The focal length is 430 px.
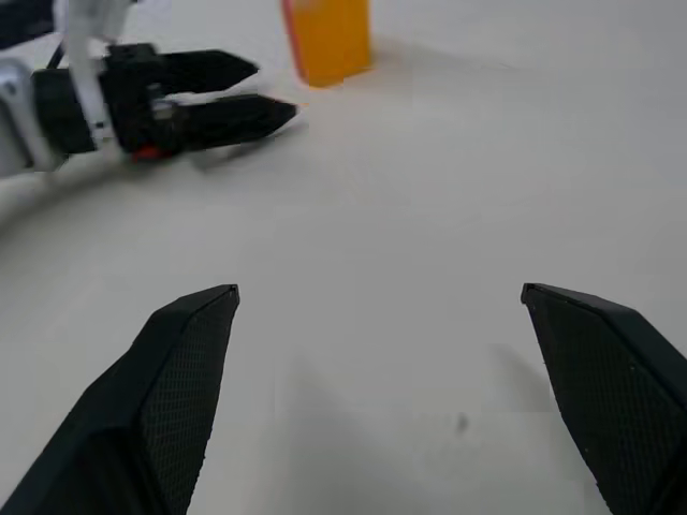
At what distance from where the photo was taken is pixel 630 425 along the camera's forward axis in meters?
0.066

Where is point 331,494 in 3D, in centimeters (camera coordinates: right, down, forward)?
(-0.2, 6.5, 11.5)

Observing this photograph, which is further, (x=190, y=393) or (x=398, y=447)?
(x=398, y=447)

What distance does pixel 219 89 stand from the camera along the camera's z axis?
0.308 m

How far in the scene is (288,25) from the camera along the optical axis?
0.288 metres

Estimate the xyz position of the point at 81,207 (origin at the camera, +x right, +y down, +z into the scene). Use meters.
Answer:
(-0.157, -0.030, 0.257)

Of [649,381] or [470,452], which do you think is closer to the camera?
[649,381]

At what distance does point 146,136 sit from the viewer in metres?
0.250

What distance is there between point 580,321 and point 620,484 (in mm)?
27

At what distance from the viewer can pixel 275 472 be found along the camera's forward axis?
0.375 ft

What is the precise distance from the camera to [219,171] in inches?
10.15

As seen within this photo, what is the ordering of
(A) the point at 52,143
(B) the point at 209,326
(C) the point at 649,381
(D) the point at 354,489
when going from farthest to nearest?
1. (A) the point at 52,143
2. (D) the point at 354,489
3. (B) the point at 209,326
4. (C) the point at 649,381

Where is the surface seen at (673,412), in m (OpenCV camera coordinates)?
(0.046, 0.021, 0.058)

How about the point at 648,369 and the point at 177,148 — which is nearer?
the point at 648,369

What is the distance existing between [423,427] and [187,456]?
82 mm

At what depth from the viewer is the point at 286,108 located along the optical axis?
263 mm

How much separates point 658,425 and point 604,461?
0.016 m

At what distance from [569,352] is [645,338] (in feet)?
0.055

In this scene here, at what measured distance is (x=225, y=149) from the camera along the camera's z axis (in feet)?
0.893

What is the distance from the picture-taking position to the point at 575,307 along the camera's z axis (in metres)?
0.081

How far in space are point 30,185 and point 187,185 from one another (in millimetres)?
117

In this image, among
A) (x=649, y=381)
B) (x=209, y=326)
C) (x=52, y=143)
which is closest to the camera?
(x=649, y=381)

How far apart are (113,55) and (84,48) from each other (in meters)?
0.018
